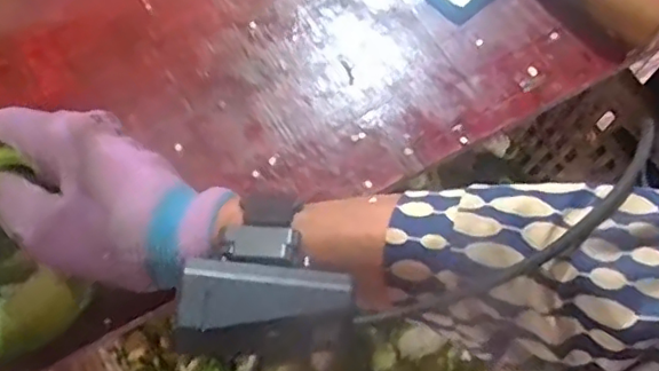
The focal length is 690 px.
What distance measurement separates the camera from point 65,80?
0.415 meters

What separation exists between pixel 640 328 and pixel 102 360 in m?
0.452

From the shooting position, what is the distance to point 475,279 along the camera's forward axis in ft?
0.918

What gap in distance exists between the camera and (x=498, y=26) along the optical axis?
425mm

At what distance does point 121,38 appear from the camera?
42.6cm

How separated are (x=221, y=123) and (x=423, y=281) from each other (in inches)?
6.77

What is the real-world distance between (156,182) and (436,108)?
0.590 feet

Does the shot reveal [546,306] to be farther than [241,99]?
No

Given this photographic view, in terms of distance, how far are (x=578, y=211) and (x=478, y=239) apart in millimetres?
41

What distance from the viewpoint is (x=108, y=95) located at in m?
0.410

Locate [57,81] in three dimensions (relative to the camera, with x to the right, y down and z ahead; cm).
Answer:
(-16.7, -6.3, 41.4)

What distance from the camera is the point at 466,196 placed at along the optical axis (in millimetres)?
292

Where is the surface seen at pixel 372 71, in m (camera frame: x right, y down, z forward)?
(0.025, -0.069, 0.419)

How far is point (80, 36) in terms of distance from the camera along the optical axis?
1.405 ft

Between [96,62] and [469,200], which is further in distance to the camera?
[96,62]

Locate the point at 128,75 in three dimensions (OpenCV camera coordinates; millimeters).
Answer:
(-123, -67, 415)

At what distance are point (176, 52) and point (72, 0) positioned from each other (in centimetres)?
8.2

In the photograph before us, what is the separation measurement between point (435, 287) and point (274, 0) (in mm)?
239

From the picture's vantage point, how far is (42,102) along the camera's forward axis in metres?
0.411

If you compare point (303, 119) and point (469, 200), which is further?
point (303, 119)

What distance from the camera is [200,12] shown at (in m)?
0.436
